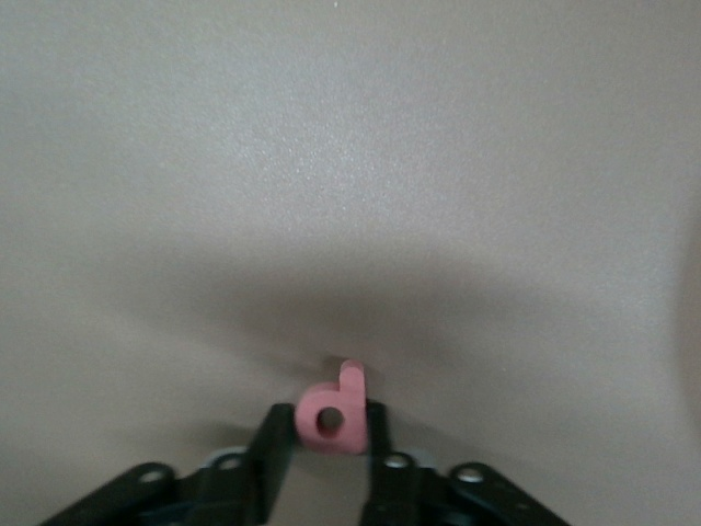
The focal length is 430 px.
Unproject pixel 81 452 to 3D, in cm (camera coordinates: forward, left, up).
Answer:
(15.7, 10.2, -6.9)

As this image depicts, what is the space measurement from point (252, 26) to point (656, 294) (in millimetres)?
174

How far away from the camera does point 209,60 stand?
0.146 metres

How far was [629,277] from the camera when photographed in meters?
0.155

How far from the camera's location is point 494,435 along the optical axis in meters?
0.162

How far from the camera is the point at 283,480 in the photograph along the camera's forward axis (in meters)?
0.161

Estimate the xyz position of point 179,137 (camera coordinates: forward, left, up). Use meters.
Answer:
(0.147, 0.061, 0.045)

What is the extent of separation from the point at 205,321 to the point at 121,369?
36 millimetres

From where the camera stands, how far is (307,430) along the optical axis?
0.146 m

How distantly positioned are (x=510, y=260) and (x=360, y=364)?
6.7 cm

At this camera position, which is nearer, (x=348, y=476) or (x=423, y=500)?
(x=423, y=500)

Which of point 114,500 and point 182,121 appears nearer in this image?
point 114,500

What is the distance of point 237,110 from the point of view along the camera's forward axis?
0.147 metres

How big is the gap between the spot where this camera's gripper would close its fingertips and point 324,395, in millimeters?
27

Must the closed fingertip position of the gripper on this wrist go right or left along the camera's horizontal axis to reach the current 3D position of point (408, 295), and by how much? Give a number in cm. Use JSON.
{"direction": "right", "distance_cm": 3.0}

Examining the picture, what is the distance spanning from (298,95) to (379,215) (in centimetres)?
5.0

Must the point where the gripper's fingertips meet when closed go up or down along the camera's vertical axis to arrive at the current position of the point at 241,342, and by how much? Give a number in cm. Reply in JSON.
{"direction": "up", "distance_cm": 3.5}

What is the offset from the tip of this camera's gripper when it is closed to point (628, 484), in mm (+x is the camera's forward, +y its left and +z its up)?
(1, -118, -23)

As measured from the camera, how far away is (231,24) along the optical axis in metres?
0.144

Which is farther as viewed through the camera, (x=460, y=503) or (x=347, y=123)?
(x=347, y=123)

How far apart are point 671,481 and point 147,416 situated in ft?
0.666

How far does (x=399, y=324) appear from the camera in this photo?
157 mm

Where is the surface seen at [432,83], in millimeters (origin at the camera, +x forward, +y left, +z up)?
(147, -27, 64)

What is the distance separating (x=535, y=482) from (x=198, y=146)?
17.8 centimetres

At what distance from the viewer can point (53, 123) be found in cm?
14.5
